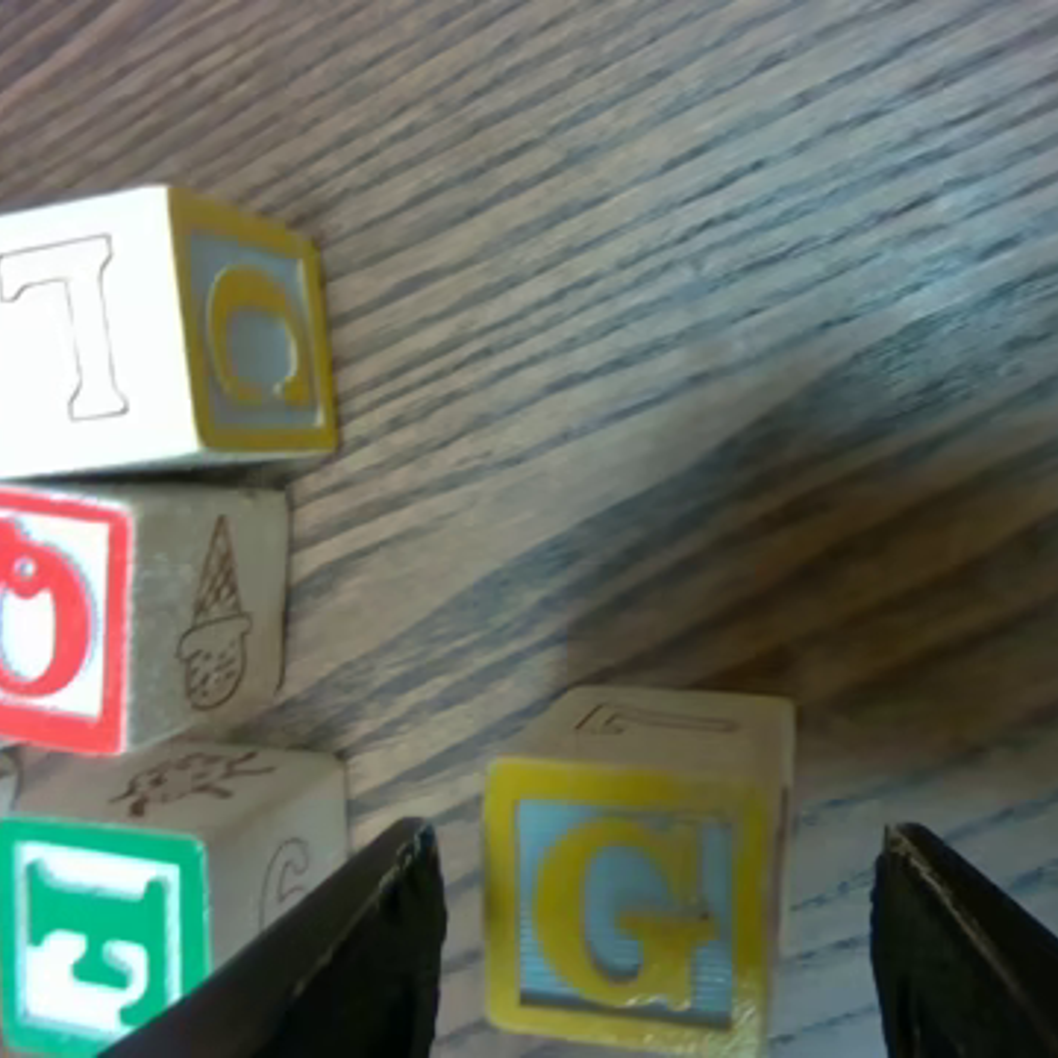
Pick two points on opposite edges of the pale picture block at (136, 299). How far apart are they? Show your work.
Real span ~ 3.0 cm
Opposite edges: (128, 191), (150, 466)
Span in the image = sqrt((150 - 128)**2 + (466 - 191)**2) = 276 px
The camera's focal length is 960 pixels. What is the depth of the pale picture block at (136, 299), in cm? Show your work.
Distance from the camera = focal length * real span / span in the image = 960 * 3.0 / 276 = 10.4 cm
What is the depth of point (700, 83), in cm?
11.7
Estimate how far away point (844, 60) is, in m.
0.113
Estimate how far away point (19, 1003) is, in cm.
11.3
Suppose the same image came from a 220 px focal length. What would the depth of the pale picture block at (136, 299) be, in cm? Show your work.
Distance from the camera = focal length * real span / span in the image = 220 * 3.0 / 276 = 2.4 cm
